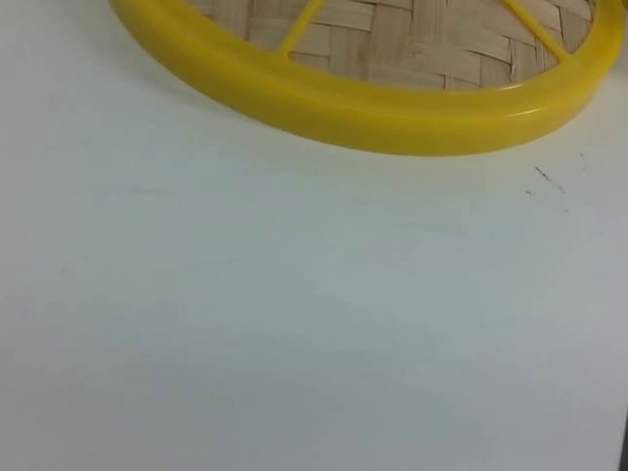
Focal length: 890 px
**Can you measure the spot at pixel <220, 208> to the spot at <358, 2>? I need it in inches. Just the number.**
4

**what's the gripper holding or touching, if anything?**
the gripper's jaws can't be clearly seen here, so there's no telling if it's holding anything.

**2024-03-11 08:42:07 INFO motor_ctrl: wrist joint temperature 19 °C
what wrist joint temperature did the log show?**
19 °C

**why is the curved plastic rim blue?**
it isn't blue, the curved rim is yellow.

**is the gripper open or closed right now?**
can't tell, no clear view of it

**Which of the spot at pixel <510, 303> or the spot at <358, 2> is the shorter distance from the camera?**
spot at pixel <510, 303>

